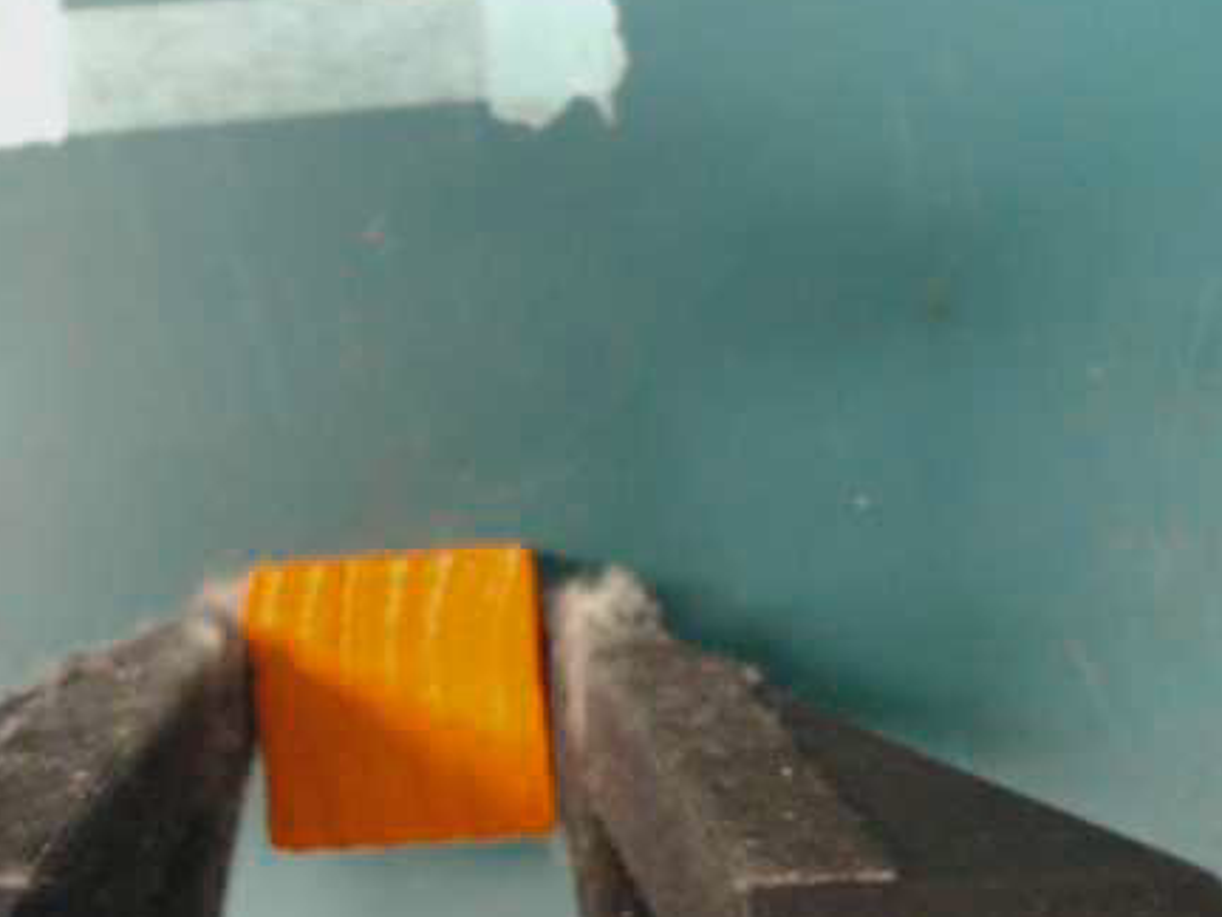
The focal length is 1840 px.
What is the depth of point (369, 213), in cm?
17.5
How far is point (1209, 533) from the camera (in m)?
0.174
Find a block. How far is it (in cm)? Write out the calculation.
Pixel: (394, 691)
Edges: (385, 552), (409, 845)
Size in pixels = √((409 - 385)² + (845 - 552)²) = 294 px
Actual size ≈ 2.7 cm
Depth = focal length · actual size / size in pixels = 1840 · 2.7 / 294 = 16.9 cm
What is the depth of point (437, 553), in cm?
17.2
